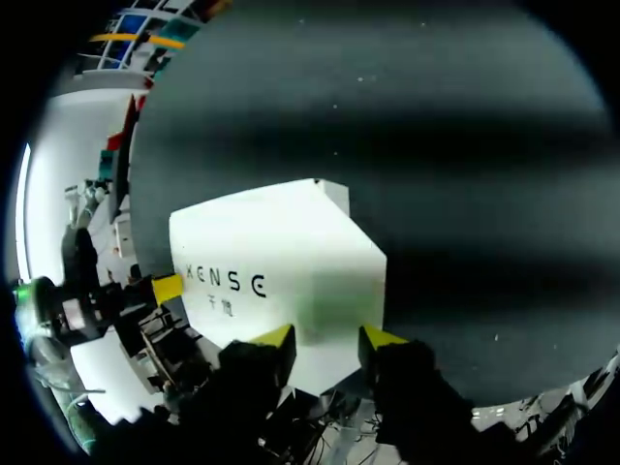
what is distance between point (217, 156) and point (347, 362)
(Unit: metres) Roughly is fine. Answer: 0.23 m
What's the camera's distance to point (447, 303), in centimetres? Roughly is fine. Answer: 12 cm
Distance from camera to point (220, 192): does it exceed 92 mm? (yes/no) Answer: Yes
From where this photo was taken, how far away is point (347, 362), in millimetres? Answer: 120 mm
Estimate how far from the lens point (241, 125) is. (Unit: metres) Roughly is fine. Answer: 0.17 m
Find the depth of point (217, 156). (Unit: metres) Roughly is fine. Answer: 0.19 m
